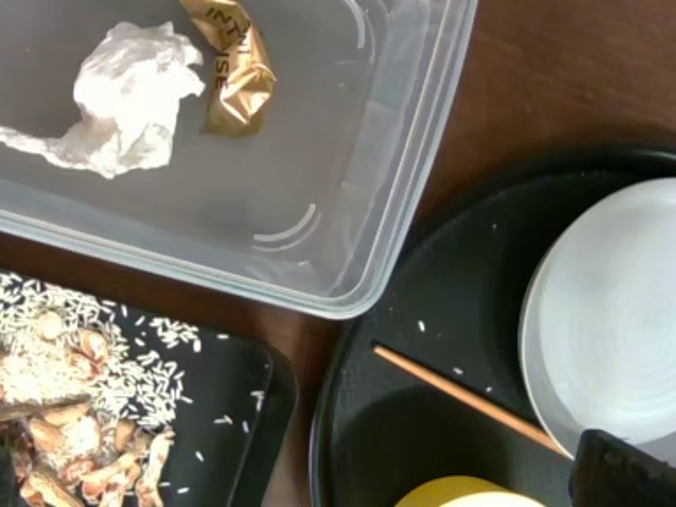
up/down move to align with the brown-gold wrapper (tool frame): 2.9 cm up
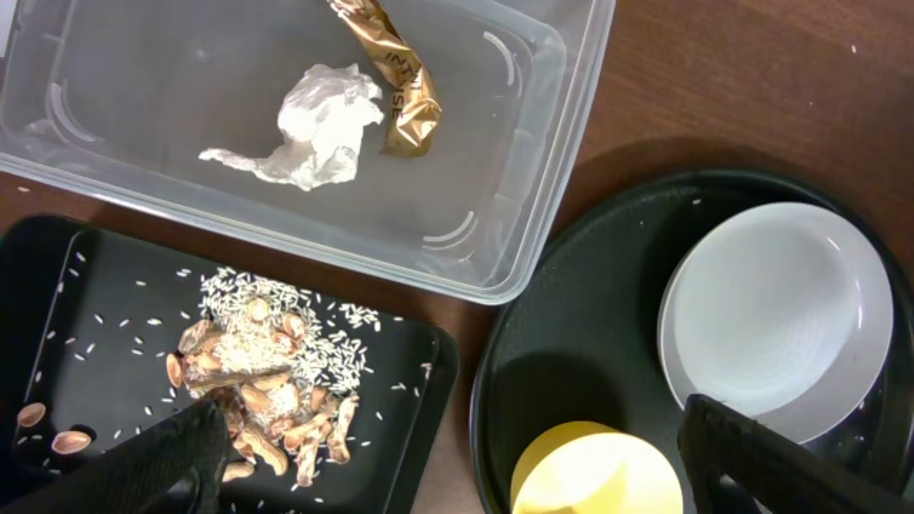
up/down move to align with the brown-gold wrapper (tool frame): 1.9 cm up
